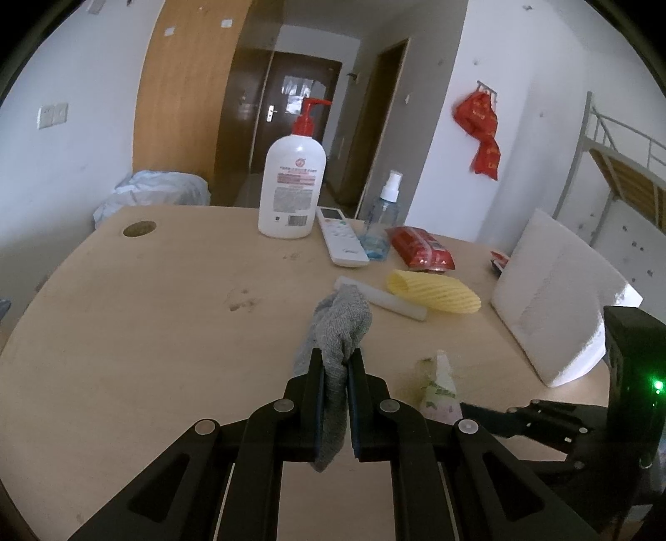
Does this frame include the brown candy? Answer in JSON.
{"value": false}

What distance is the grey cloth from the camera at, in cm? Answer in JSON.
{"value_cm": 11.3}

